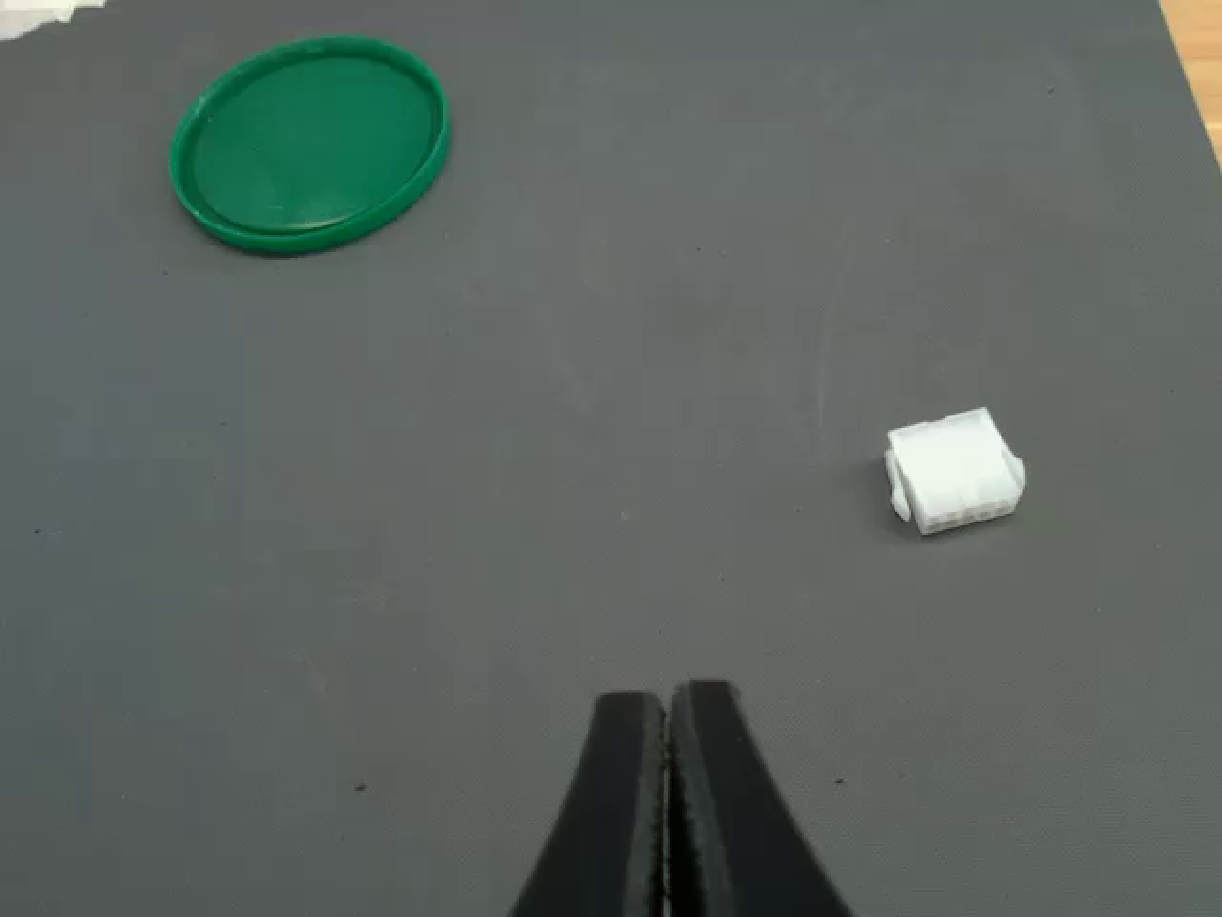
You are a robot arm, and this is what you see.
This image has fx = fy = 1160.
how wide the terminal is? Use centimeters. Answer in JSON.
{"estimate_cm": 3.0}
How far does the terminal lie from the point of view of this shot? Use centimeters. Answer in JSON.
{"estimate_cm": 28.1}
